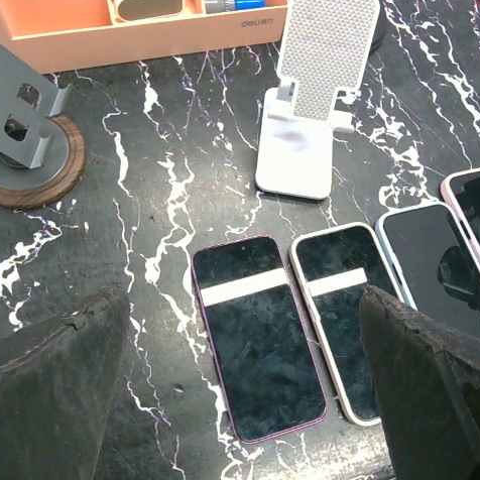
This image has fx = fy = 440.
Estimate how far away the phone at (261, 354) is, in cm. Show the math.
Physical size: about 14.5 cm
Opposite edges: (231, 242), (283, 433)
Apparent size = sqrt((283 - 231)^2 + (433 - 242)^2) = 198 px
Depth = focal length * physical size / apparent size = 440 * 14.5 / 198 = 32.2 cm
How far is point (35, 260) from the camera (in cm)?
32.9
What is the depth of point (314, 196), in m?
0.37
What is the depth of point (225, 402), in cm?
30.9
